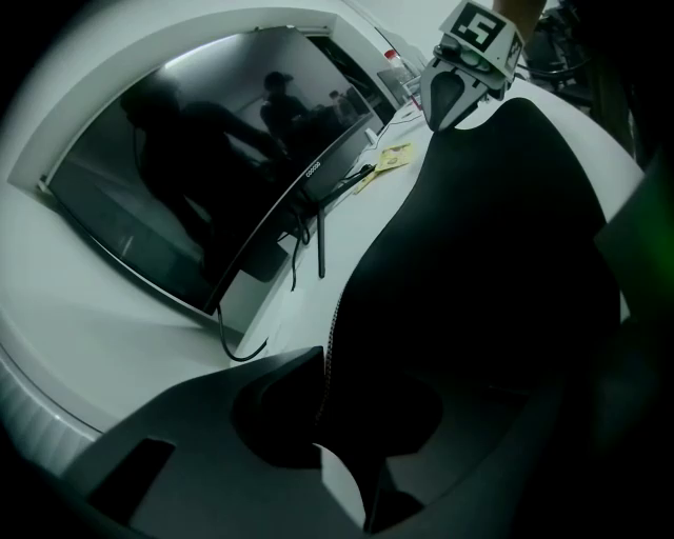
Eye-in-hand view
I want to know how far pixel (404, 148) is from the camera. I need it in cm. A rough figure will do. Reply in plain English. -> In camera coordinates, pixel (404, 148) has a depth of 28 centimeters.
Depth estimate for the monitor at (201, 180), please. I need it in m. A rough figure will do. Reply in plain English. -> From where the picture was taken, the monitor at (201, 180) is about 0.17 meters away.
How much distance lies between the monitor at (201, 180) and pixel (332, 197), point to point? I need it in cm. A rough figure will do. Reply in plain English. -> Measured in 3D, the distance from the monitor at (201, 180) to pixel (332, 197) is 28 centimeters.
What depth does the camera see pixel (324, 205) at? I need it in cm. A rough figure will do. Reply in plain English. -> In camera coordinates, pixel (324, 205) has a depth of 38 centimeters.
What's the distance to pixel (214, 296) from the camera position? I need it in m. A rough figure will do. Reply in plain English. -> Pixel (214, 296) sits 0.20 meters from the camera.
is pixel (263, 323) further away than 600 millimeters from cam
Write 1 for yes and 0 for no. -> 0
